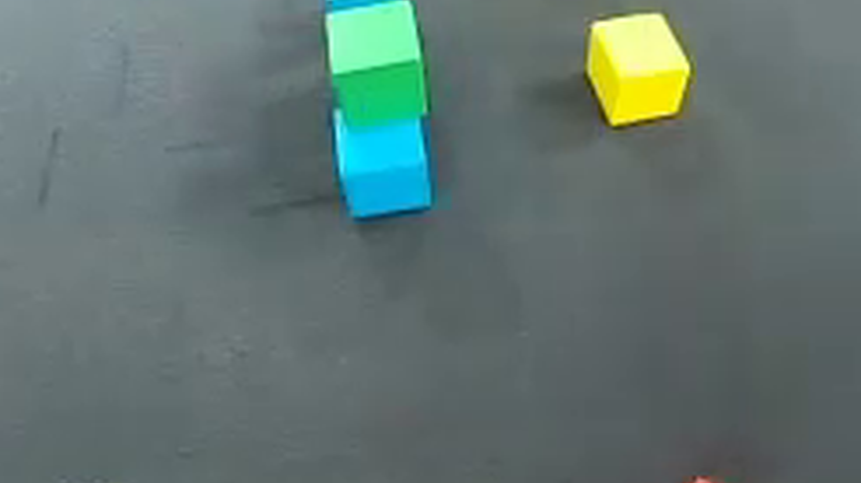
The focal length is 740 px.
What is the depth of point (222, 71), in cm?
32.4
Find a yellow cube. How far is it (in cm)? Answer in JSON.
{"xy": [635, 64], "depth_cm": 26.1}
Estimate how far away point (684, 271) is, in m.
0.252
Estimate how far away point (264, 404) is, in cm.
24.7
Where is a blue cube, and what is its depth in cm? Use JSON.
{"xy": [386, 155], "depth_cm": 25.3}
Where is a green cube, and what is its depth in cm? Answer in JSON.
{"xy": [372, 40], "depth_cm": 24.1}
